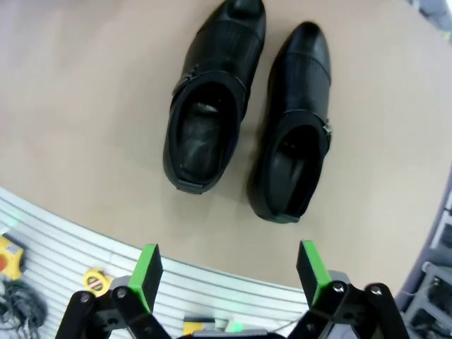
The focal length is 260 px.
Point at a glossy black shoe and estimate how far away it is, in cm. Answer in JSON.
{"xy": [294, 147], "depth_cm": 27.0}
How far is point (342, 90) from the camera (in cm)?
34.6
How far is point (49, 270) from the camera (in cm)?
46.9
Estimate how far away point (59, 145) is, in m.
0.31
